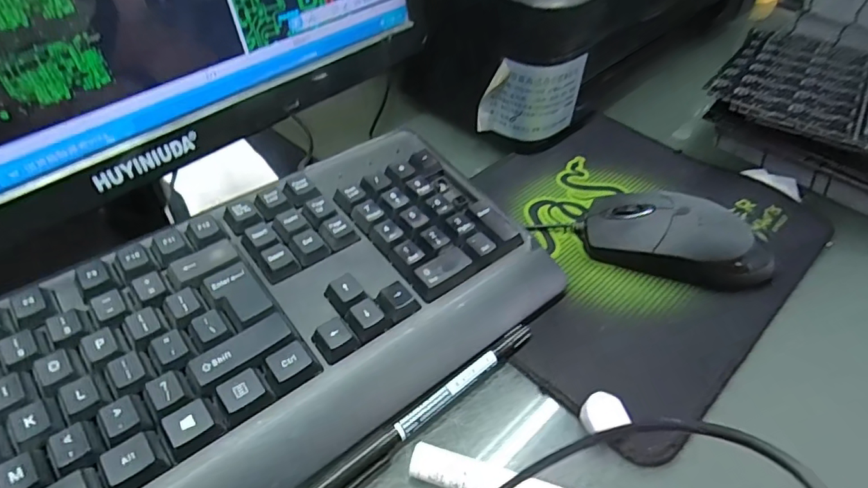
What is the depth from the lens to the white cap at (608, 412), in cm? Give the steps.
Opposite edges: (578, 419), (625, 407)
Actual size parallel to the image plane ≈ 2.3 cm
Apparent size = √((625 − 578)² + (419 − 407)²) = 49 px
Focal length ≈ 510 px
Depth = focal length × actual size / apparent size = 510 × 2.3 / 49 = 23.9 cm
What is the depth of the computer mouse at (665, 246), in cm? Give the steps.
Opposite edges: (584, 215), (775, 261)
Actual size parallel to the image plane ≈ 12.3 cm
Apparent size = √((775 − 584)² + (261 − 215)²) = 196 px
Depth = focal length × actual size / apparent size = 510 × 12.3 / 196 = 32.0 cm
